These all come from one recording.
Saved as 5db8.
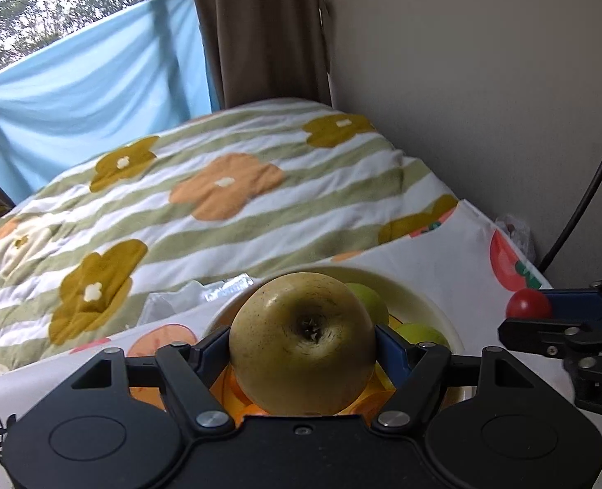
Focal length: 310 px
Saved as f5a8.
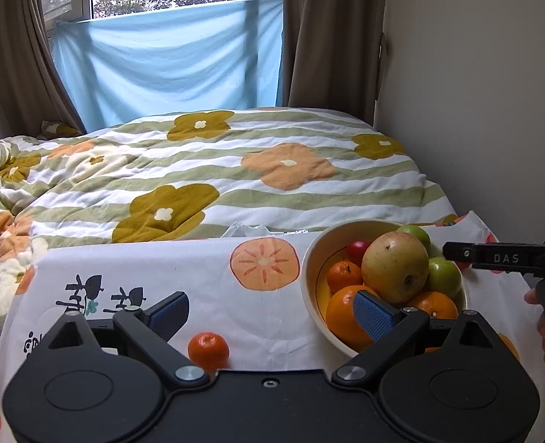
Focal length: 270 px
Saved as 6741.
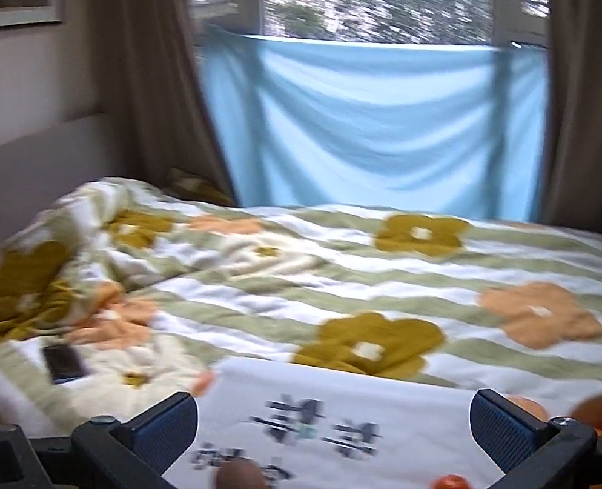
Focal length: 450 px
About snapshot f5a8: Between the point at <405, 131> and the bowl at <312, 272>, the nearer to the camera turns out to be the bowl at <312, 272>.
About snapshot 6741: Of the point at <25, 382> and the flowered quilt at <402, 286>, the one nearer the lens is the point at <25, 382>.
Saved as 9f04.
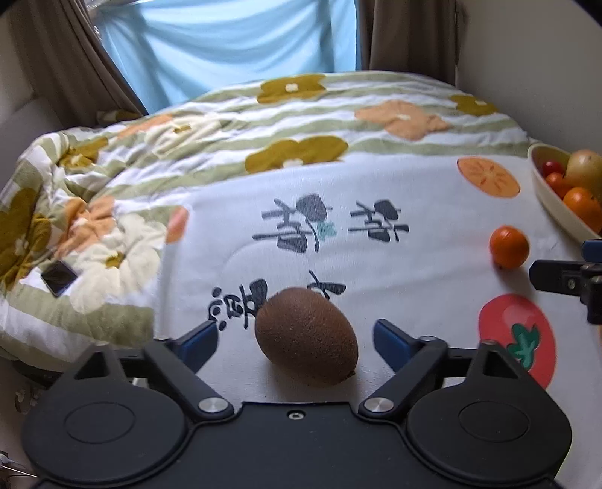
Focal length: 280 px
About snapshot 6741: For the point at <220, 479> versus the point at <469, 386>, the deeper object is the point at <469, 386>.
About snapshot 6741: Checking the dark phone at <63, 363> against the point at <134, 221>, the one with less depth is the dark phone at <63, 363>.
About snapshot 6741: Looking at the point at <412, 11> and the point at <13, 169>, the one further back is the point at <412, 11>.
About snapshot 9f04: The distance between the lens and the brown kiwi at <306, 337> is 4.9 in.
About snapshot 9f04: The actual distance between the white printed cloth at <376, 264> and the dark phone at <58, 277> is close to 27.6 in.
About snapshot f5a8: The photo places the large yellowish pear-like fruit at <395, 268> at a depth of 9.3 in.
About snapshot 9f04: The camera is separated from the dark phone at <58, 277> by 19.6 in.
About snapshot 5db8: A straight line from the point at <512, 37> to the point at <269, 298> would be 30.8 in long.
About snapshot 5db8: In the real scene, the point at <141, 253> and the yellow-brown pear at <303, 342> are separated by 23.4 in, point to point.
